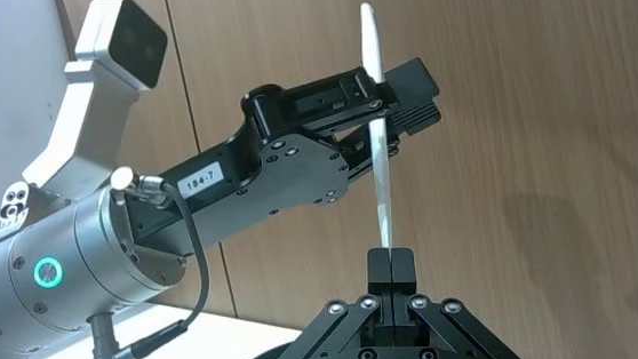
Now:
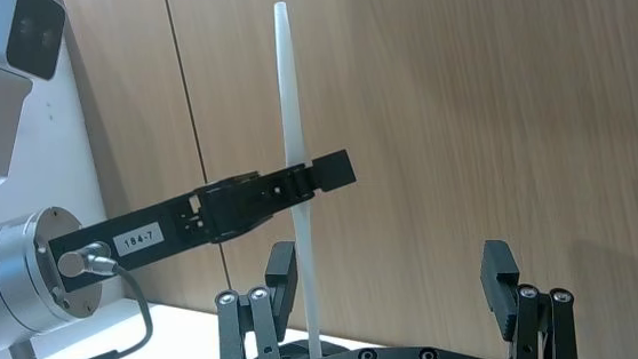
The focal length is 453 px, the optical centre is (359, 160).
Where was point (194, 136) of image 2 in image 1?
[194, 136]
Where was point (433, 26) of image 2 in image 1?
[433, 26]
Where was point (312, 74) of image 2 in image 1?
[312, 74]
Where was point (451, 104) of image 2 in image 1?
[450, 103]
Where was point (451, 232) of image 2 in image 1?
[450, 232]
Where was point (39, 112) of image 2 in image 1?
[38, 112]
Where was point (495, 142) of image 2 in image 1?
[495, 141]
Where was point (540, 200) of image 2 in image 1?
[539, 199]
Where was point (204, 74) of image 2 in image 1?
[203, 74]
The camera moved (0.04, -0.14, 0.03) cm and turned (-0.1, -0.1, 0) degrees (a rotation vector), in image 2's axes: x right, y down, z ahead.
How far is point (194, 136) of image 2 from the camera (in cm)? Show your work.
Match in image 1: (194, 136)
Lens distortion: small
Corrected for the turn = (194, 136) rotated by (0.1, 0.1, 0) degrees = (195, 135)
Shift in x = 195 - 194 = 1 px, too small to triangulate
Depth by eye ≈ 55.6 cm
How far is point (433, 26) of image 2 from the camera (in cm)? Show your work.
Match in image 1: (433, 26)
Lens distortion: small
Corrected for the turn = (433, 26) rotated by (0.1, 0.1, 0) degrees = (434, 25)
Shift in x = 434 - 433 = 1 px, too small to triangulate
Depth by eye ≈ 34.0 cm
